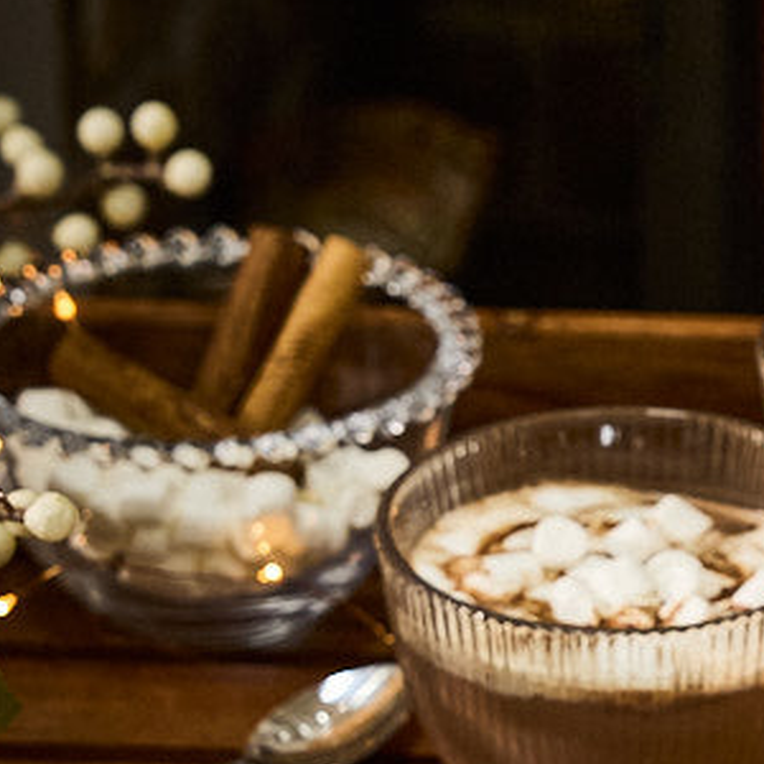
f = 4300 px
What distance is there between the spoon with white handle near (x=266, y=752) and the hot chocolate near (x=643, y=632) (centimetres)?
approx. 11.7 cm

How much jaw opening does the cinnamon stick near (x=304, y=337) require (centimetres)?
approx. 1.3 cm

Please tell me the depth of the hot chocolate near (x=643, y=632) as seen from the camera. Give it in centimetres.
approx. 90.2 cm

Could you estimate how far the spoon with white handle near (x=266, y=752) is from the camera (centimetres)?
approx. 97.6 cm

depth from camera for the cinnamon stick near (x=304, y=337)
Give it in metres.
approx. 1.060 m

